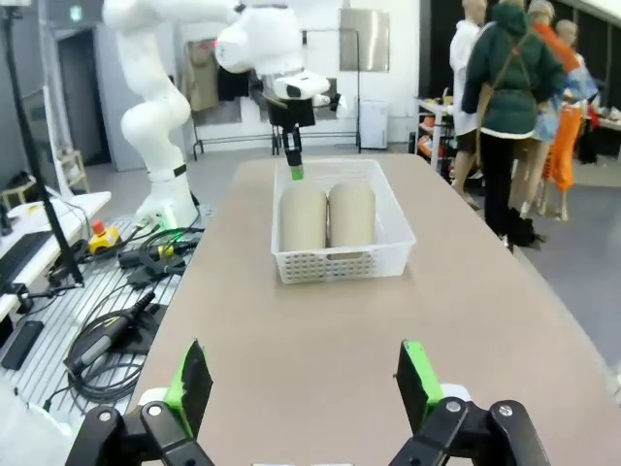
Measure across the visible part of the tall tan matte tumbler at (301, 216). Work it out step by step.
Actual size ≈ 7.4 cm
Opposite edges: (280, 216), (326, 216)
Size in pixels = 326 - 280 = 46 px
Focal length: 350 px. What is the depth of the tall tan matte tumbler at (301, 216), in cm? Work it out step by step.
Depth = focal length × actual size / size in pixels = 350 × 7.4 / 46 = 56.3 cm
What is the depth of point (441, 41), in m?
3.304
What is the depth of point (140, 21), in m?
0.660
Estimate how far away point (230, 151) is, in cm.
398.2
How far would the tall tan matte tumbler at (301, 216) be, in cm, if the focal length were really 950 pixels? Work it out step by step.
Depth = focal length × actual size / size in pixels = 950 × 7.4 / 46 = 152.8 cm
